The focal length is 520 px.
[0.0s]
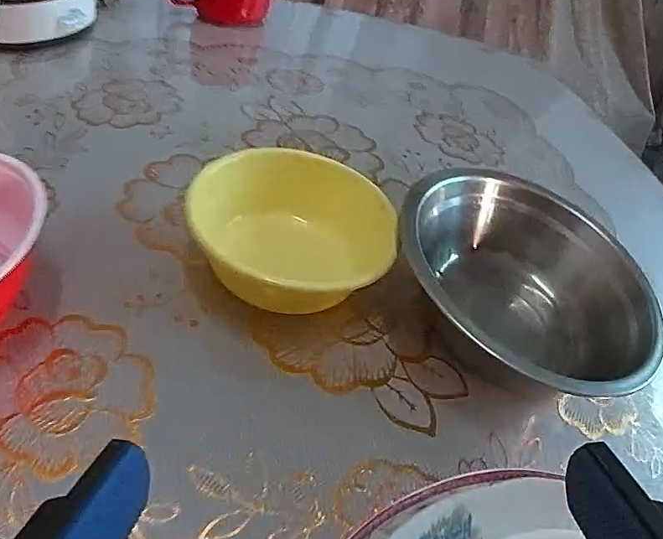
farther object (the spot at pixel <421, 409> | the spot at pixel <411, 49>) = spot at pixel <411, 49>
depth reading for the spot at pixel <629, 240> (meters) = 0.434
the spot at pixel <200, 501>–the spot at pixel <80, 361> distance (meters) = 0.089
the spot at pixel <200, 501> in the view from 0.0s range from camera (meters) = 0.192
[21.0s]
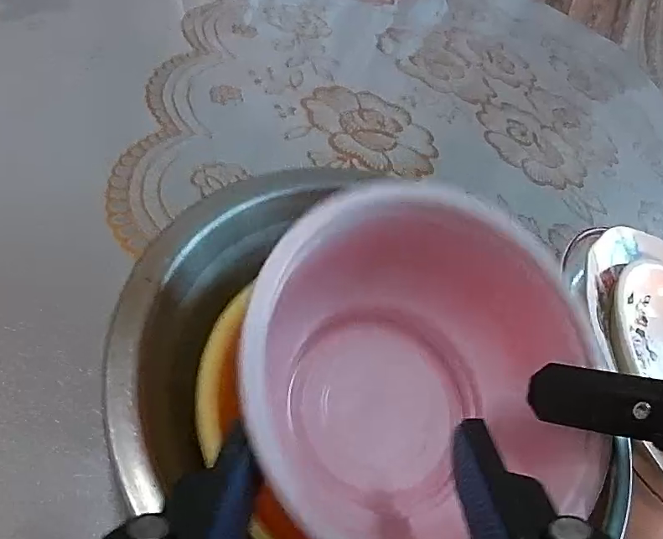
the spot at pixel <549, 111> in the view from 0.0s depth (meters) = 0.613
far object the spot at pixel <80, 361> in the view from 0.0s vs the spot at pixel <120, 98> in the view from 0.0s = spot at pixel <120, 98> in the view from 0.0s
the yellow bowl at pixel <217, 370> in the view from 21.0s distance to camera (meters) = 0.133
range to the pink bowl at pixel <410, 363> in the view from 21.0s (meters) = 0.170
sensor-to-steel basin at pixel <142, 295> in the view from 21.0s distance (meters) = 0.135
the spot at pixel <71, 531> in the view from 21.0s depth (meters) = 0.134
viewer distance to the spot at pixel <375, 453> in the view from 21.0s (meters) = 0.151
